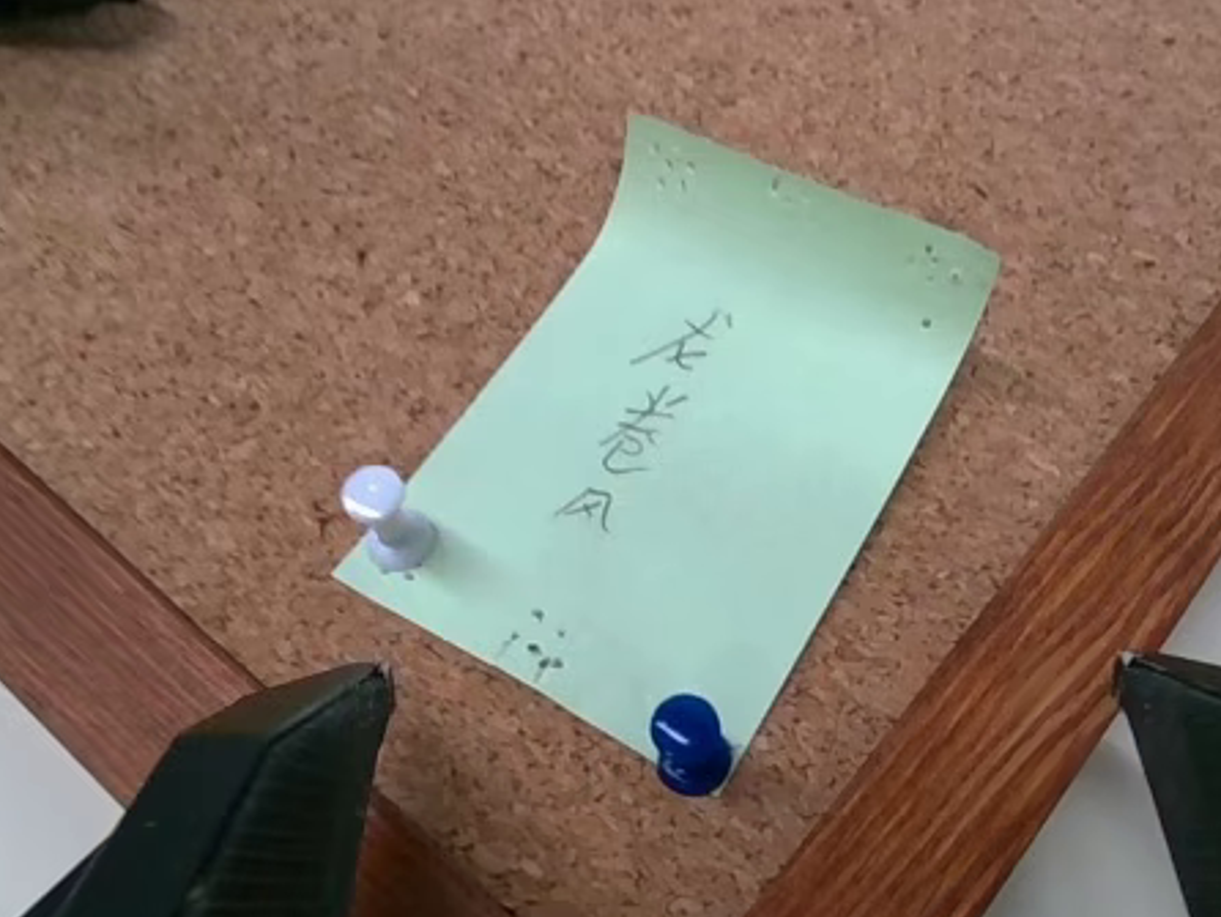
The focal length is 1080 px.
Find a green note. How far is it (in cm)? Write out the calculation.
Position in the image: (658, 488)
Opposite edges: (526, 337), (867, 531)
Span in pixels = √((867 - 526)² + (531 - 337)²) = 392 px
True span ≈ 4.9 cm
Depth = focal length · true span / span in pixels = 1080 · 4.9 / 392 = 13.5 cm
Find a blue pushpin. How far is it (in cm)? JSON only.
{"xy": [696, 759], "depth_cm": 10.6}
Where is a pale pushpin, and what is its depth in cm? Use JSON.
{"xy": [398, 535], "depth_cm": 11.9}
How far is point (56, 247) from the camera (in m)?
0.142
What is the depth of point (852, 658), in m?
0.120
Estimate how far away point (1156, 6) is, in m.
0.174
